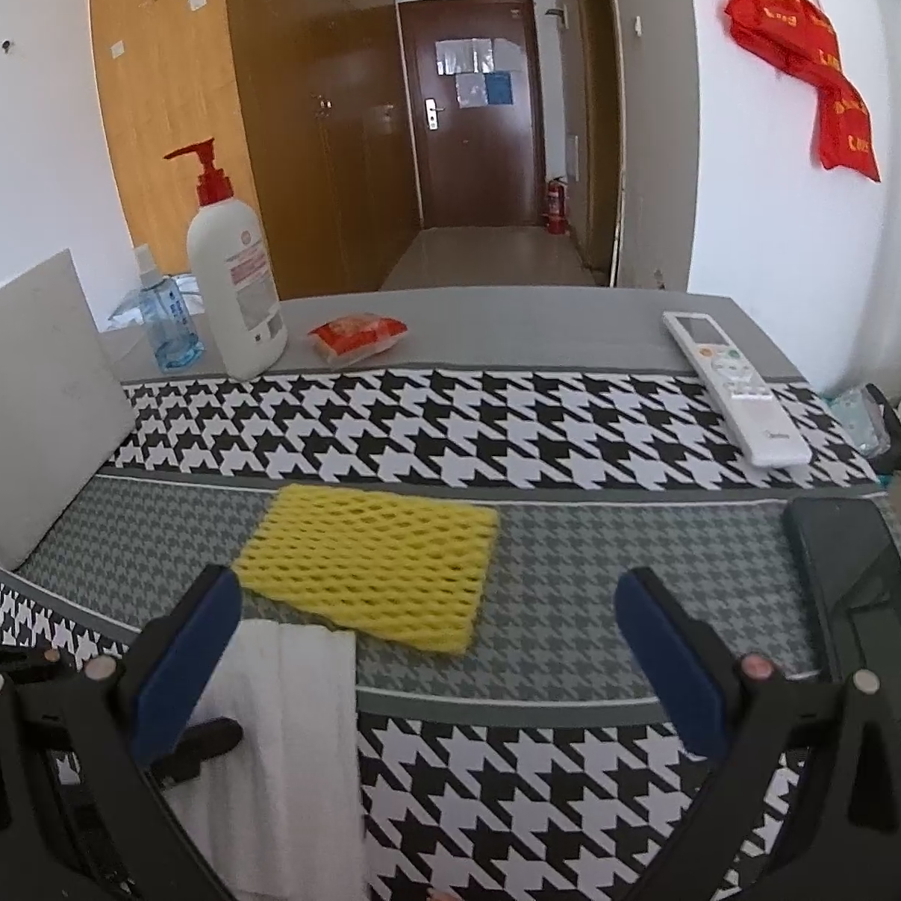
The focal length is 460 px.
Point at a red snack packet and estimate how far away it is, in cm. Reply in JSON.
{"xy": [357, 334], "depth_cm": 34.2}
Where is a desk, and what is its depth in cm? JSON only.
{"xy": [500, 320], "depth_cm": 39.2}
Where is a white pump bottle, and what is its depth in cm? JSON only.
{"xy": [235, 289], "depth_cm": 31.4}
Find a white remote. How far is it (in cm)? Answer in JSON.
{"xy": [731, 386], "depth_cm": 25.3}
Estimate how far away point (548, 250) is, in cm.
289.3
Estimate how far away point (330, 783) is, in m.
0.13
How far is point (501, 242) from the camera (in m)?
3.09
